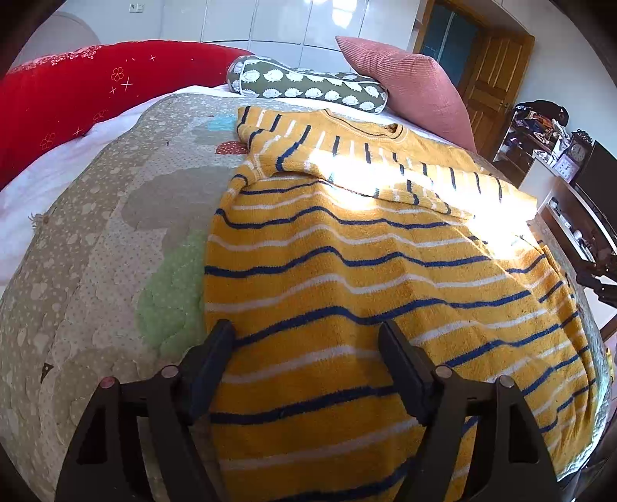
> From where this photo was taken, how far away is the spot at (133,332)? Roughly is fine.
Its depth is about 10 cm.
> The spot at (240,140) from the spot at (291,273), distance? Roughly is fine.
It's about 22 cm.
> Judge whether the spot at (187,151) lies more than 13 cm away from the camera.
yes
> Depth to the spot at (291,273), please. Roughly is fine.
Roughly 13 cm from the viewpoint.
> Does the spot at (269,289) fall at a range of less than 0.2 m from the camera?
yes
